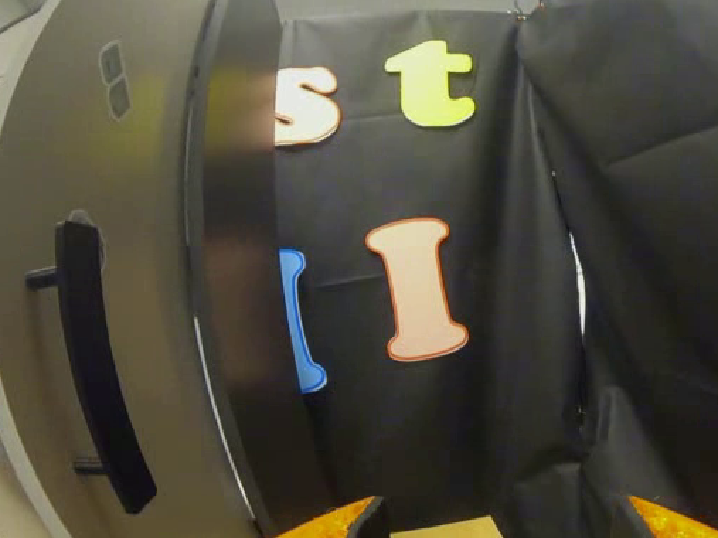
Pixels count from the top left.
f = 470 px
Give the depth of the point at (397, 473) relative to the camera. 0.86 metres
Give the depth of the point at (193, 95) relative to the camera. 0.40 metres
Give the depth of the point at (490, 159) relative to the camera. 0.97 metres
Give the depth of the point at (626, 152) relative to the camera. 0.60 metres
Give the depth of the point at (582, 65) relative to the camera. 0.70 metres
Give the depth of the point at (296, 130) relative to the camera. 0.97 metres
